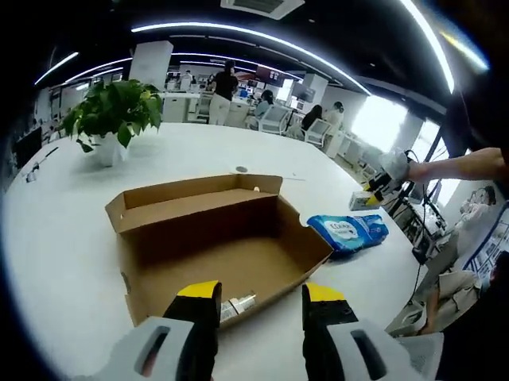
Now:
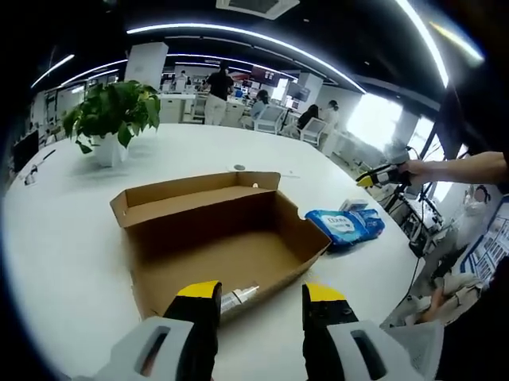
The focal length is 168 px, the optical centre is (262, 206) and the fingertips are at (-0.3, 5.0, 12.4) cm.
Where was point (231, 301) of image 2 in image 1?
[227, 309]
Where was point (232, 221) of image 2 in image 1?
[232, 227]
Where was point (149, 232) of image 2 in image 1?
[145, 237]
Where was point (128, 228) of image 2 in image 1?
[123, 234]
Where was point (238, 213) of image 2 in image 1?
[238, 218]
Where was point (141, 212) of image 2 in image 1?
[139, 215]
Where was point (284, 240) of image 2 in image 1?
[285, 247]
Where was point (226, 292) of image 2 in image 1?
[223, 300]
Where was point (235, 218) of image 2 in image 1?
[235, 224]
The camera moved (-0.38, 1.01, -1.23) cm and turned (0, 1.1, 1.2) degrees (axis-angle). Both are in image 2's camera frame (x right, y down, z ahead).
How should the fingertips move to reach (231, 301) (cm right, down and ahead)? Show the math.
In image 1: (227, 309)
Lens distortion: too large to triangulate
Depth by eye ≈ 19.9 cm
Right of the camera ≈ -4.2 cm
Down from the camera ≈ 12.8 cm
From the fingertips = (right, down, depth) − fingertips = (-4.2, 12.8, 19.9) − (-0.3, 5.0, 12.4) = (-3.9, 7.8, 7.5) cm
Would closing now pinch that exact spot? no
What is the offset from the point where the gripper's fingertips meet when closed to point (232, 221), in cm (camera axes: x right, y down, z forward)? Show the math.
In image 1: (232, 227)
Lens distortion: small
Without the rotation = (232, 227) rotated by (0, -1.1, -1.2) degrees = (229, 228)
Parallax in y = 228 − 221 = 7 px, too small to triangulate
Depth by eye ≈ 31.3 cm
Right of the camera = (x − centre x) × depth ÷ focal length = (232 − 262) × 31.3 ÷ 168 = -5.6 cm
Down from the camera = (y − centre y) × depth ÷ focal length = (221 − 206) × 31.3 ÷ 168 = 2.8 cm
From the fingertips = (right, down, depth) − fingertips = (-5.6, 2.8, 31.3) − (-0.3, 5.0, 12.4) = (-5.3, -2.2, 18.9) cm
Would closing now pinch that exact spot? no
